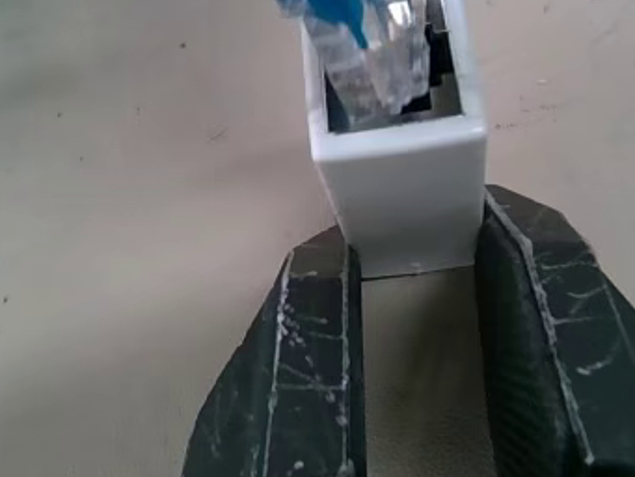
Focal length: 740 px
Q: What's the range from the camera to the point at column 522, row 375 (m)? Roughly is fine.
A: Roughly 0.07 m.
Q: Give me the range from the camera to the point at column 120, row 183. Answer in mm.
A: 114 mm from the camera.
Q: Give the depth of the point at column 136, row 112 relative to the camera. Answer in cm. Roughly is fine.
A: The point at column 136, row 112 sits about 12 cm away.
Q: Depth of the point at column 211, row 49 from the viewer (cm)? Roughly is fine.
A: Looks like 12 cm.
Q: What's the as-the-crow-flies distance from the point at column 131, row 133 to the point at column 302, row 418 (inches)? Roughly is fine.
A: Straight line: 3 in.
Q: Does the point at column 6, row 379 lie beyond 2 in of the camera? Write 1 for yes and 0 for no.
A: 1
